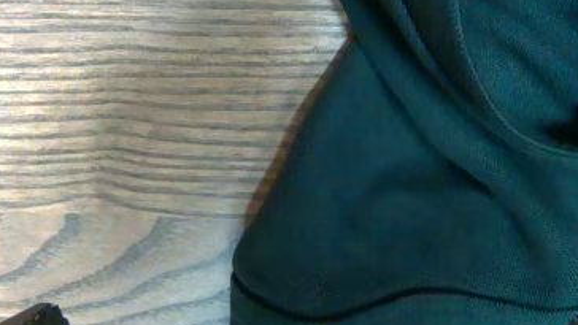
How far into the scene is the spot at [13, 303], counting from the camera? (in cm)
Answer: 18.2
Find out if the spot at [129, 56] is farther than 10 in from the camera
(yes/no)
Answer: No.
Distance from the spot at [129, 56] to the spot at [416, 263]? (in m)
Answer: 0.107
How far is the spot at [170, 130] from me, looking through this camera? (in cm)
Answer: 15.8
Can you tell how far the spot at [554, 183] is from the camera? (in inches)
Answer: 5.7
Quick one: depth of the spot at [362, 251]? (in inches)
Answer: 6.3
